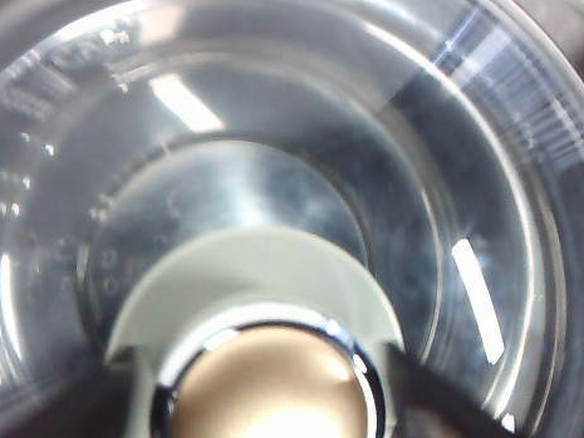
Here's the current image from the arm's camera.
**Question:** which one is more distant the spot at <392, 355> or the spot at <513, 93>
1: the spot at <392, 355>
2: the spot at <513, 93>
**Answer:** 2

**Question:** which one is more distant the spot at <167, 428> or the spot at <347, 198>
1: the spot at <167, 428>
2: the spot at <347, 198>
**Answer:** 2

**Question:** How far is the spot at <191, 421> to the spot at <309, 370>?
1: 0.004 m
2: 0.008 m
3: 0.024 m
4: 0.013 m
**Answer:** 3

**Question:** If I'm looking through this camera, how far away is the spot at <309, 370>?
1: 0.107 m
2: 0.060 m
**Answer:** 1

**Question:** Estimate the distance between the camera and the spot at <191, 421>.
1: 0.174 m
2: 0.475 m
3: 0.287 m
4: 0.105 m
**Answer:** 4

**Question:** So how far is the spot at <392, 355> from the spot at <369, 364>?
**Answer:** 0.007 m

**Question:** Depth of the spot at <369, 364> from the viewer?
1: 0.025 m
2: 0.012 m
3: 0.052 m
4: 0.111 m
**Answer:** 4

